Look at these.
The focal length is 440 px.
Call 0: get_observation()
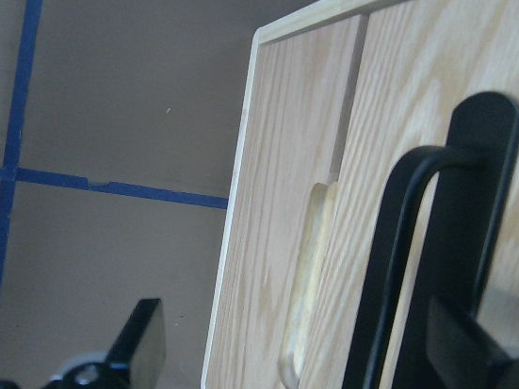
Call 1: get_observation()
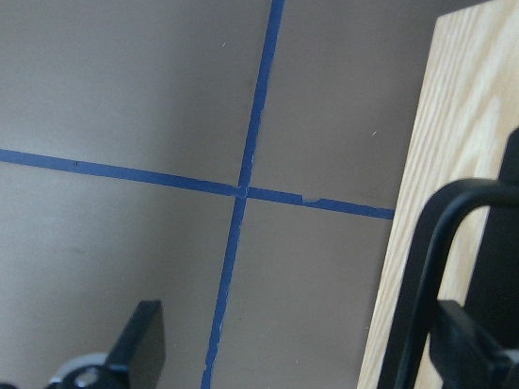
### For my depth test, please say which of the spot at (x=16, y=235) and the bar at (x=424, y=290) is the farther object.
the spot at (x=16, y=235)

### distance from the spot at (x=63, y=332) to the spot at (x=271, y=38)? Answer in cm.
31.3 cm

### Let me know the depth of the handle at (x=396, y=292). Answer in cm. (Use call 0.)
14.3 cm

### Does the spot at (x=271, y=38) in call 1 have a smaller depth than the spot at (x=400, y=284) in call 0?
no

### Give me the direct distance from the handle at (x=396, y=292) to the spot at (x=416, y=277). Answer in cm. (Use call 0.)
2.5 cm

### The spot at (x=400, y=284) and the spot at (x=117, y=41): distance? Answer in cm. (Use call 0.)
28.7 cm

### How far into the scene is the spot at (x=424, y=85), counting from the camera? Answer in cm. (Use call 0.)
18.5 cm

